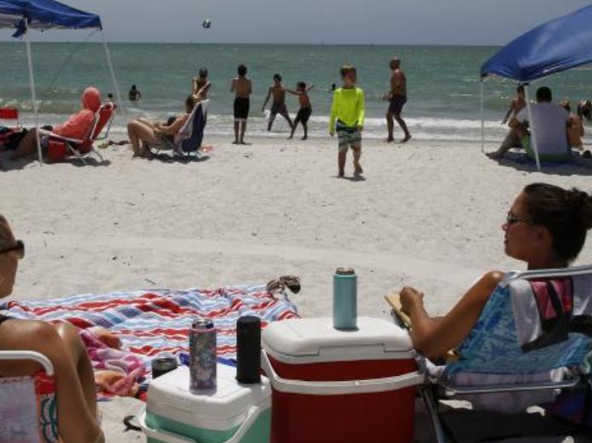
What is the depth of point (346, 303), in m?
2.588
